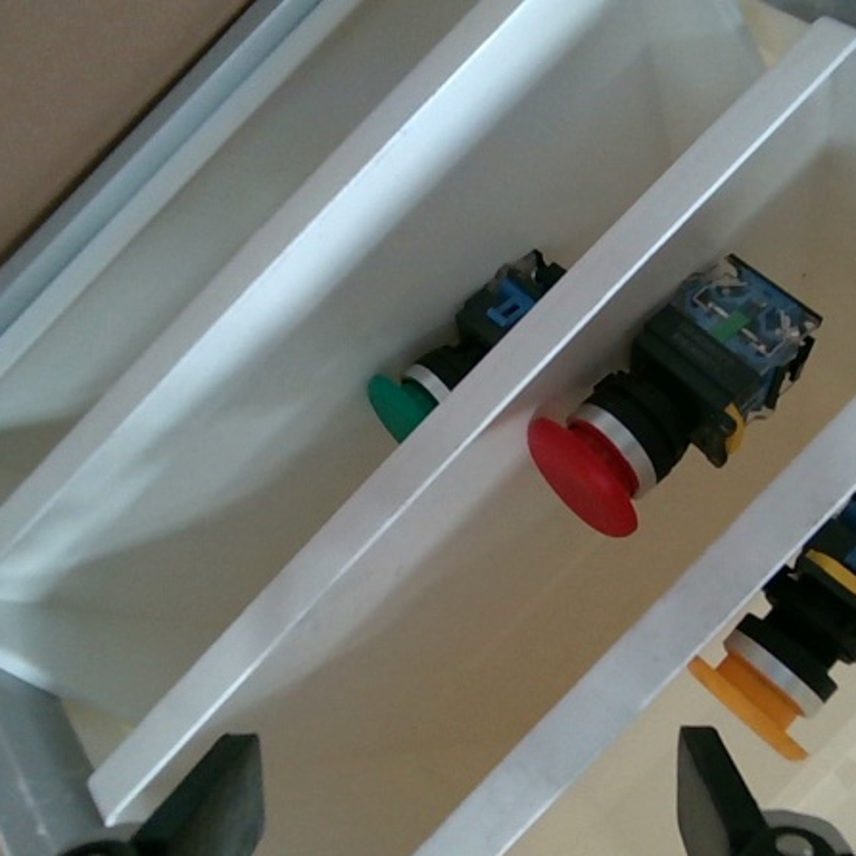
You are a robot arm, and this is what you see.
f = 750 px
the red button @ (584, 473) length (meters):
0.039
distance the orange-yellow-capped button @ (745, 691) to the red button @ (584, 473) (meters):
0.068
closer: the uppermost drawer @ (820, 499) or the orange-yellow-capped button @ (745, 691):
uppermost drawer
